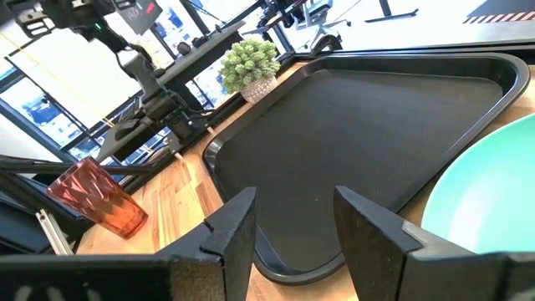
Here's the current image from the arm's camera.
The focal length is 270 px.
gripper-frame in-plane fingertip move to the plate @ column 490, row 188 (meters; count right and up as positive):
[0.161, -0.047]
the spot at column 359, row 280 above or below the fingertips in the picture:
below
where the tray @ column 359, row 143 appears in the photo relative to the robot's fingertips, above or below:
above
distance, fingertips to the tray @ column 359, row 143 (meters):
0.271
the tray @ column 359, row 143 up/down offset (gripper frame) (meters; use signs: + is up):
-0.061
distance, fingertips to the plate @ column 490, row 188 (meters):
0.191
